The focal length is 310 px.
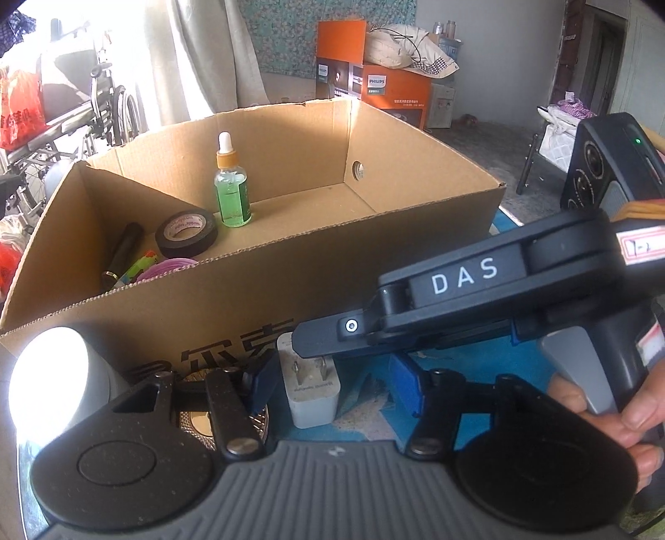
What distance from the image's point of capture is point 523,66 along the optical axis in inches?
81.34

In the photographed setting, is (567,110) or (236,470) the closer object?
(236,470)

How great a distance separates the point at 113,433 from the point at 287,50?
206.7cm

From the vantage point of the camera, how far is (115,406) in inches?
2.66

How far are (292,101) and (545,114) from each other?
4.951 feet

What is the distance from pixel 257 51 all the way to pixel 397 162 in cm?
179.0

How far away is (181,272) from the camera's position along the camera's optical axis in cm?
11.4

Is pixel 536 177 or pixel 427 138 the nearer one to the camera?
pixel 427 138

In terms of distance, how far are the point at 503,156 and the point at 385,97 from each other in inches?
44.40

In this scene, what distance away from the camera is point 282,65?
5.087 feet

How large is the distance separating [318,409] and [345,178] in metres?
0.298

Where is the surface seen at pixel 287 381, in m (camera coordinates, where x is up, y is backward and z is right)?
(-0.050, -0.152, -0.024)

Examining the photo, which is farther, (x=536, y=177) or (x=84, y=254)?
(x=536, y=177)

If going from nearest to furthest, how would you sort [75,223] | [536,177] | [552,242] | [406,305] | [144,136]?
1. [552,242]
2. [406,305]
3. [75,223]
4. [144,136]
5. [536,177]

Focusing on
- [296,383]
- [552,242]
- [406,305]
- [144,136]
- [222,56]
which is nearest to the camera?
[552,242]

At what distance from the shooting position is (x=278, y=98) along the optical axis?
66.62 inches

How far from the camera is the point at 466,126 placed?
2237 mm

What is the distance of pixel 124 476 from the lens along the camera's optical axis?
42 millimetres

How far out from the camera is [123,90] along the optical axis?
1.011 metres

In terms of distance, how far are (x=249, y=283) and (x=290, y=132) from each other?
0.240 metres

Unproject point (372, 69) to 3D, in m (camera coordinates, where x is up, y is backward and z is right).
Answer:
(0.935, -1.108, 0.165)

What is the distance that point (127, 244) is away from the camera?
264 millimetres

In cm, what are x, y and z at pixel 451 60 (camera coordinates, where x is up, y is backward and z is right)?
(108.0, -113.2, 56.3)
